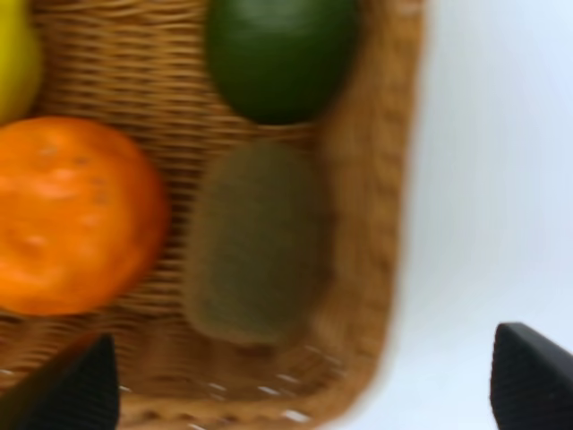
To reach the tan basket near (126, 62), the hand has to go left.
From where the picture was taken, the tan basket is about 249 mm away.
